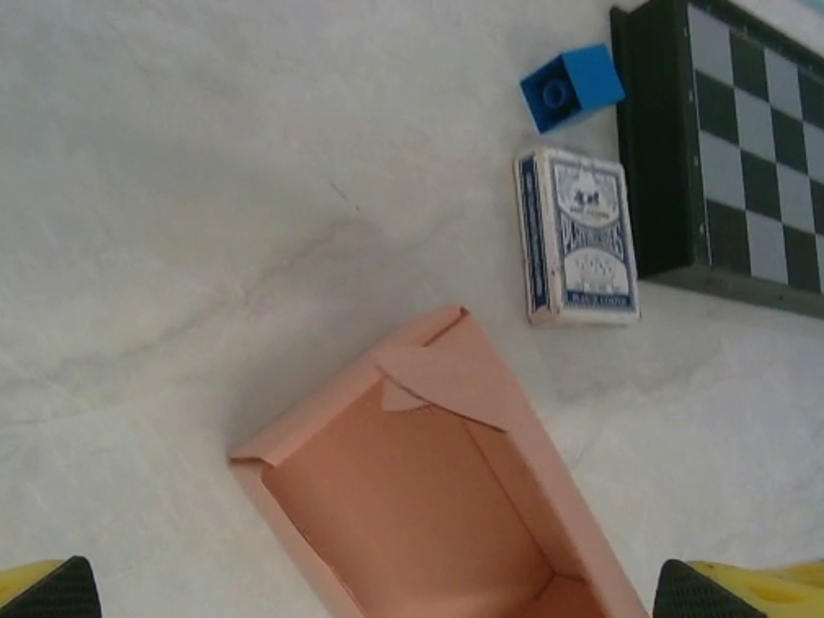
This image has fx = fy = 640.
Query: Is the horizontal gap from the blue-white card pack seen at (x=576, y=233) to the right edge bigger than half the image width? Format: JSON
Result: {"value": "no"}
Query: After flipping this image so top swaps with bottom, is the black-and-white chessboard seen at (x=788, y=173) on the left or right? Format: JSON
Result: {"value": "right"}
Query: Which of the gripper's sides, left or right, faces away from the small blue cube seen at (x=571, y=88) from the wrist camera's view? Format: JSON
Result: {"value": "left"}
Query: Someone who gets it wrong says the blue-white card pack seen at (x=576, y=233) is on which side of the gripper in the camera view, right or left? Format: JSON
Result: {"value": "left"}
